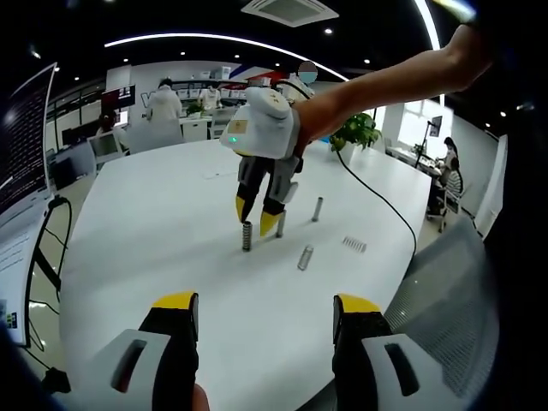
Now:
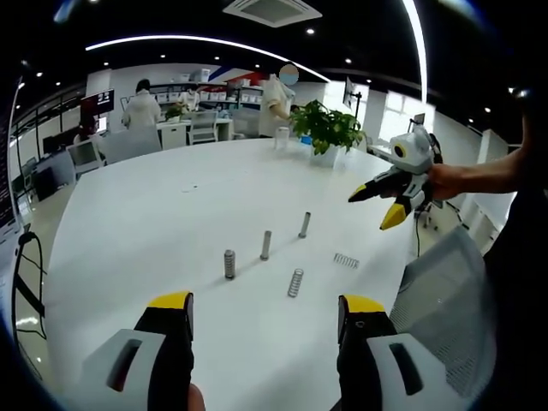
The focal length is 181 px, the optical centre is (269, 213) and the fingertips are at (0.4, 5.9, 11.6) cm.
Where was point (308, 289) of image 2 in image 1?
[317, 265]
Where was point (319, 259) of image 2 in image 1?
[330, 240]
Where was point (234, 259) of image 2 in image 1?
[251, 232]
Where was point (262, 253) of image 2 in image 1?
[277, 231]
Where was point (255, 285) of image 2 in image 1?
[268, 258]
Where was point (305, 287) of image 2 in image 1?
[314, 262]
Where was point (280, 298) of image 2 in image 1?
[291, 272]
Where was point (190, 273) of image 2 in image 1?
[205, 250]
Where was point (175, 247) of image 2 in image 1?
[193, 226]
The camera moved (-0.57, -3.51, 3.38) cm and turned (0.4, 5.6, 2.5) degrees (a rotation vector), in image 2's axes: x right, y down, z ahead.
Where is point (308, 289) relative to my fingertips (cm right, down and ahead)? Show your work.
Match in image 1: (317, 265)
Lens distortion: too large to triangulate
Depth ≈ 27.0 cm
Right of the camera ≈ 6.3 cm
Down from the camera ≈ 12.4 cm
From the fingertips = (right, down, depth) - fingertips = (6.3, 12.4, 27.0) - (0.4, 5.9, 11.6) = (5.9, 6.5, 15.4) cm
Between the fingers? no
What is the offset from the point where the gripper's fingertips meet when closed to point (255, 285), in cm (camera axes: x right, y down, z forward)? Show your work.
Match in image 1: (268, 258)
Lens distortion: too large to triangulate
Depth ≈ 26.8 cm
Right of the camera ≈ -2.1 cm
Down from the camera ≈ 11.4 cm
From the fingertips = (right, down, depth) - fingertips = (-2.1, 11.4, 26.8) - (0.4, 5.9, 11.6) = (-2.5, 5.5, 15.2) cm
Between the fingers? no
